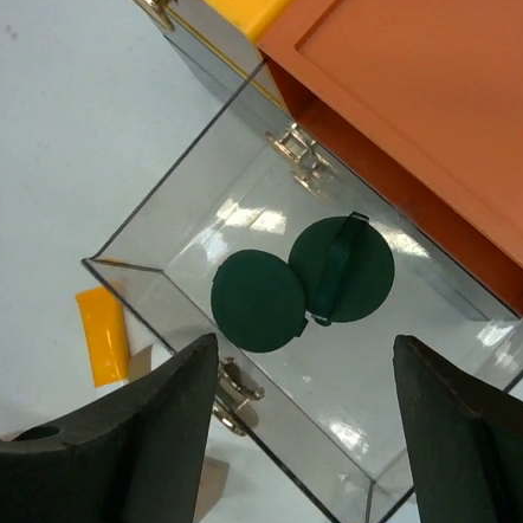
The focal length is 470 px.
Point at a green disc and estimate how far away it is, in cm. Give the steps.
Location: (257, 294)
Endpoints: (234, 255), (280, 347)
Size in the image = √((280 − 234)² + (347 − 255)²) = 103 px
Physical size ≈ 5.3 cm
Distance = focal length × physical size ÷ size in the image = 470 × 5.3 ÷ 103 = 24.2 cm
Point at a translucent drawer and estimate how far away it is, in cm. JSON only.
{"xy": [324, 418], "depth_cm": 39.3}
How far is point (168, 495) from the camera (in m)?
0.098
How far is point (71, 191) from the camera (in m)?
0.449
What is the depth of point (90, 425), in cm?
7.8
